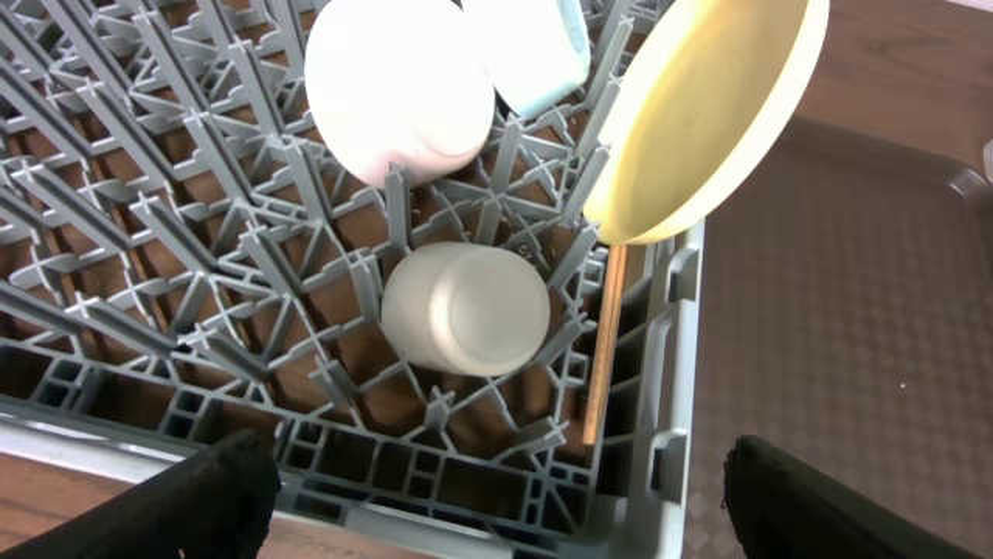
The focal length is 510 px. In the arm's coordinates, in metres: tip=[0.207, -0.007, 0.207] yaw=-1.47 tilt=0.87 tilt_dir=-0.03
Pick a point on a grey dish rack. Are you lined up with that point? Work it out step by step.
Grey dish rack: at (470, 471)
Where the gripper would land if lowered vertically: (438, 483)
Error right in the picture ≈ 0.019 m
Error up in the picture ≈ 0.007 m
Picture right, in the arm's axes = (cos(yaw), sin(yaw)) = (cos(-1.47), sin(-1.47)) = (0.101, -0.995)
Picture up, in the arm's axes = (-sin(yaw), cos(yaw)) = (0.995, 0.101)
Move = error right · picture right + error up · picture up = 0.019 · (0.101, -0.995) + 0.007 · (0.995, 0.101) = (0.009, -0.018) m
New position = tip + move = (0.207, -0.007) + (0.009, -0.018) = (0.216, -0.025) m
Distance to move = √(0.009² + (-0.018)²) = 0.02012 m
Lined up (within 0.02 m)? 0.02012 ≥ 0.02, so no
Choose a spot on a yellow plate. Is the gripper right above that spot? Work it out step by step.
Yellow plate: at (722, 64)
Where the gripper would land if lowered vertically: (438, 483)
Error right in the picture ≈ 0.144 m
Error up in the picture ≈ 0.225 m
Picture right, in the arm's axes = (cos(yaw), sin(yaw)) = (cos(-1.47), sin(-1.47)) = (0.101, -0.995)
Picture up, in the arm's axes = (-sin(yaw), cos(yaw)) = (0.995, 0.101)
Move = error right · picture right + error up · picture up = 0.144 · (0.101, -0.995) + 0.225 · (0.995, 0.101) = (0.238, -0.121) m
New position = tip + move = (0.207, -0.007) + (0.238, -0.121) = (0.445, -0.128) m
Distance to move = √(0.238² + (-0.121)²) = 0.267 m
Lined up (within 0.02 m)? 0.267 ≥ 0.02, so no
